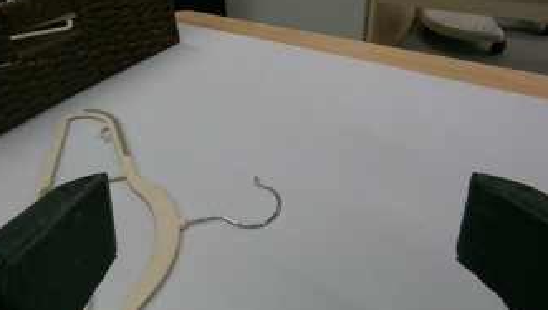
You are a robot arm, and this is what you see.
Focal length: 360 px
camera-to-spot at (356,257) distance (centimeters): 24.7
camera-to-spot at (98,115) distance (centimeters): 40.3
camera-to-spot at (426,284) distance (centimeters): 23.0
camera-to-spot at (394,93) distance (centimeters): 40.2
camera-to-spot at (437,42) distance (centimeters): 183.6
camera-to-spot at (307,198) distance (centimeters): 29.3
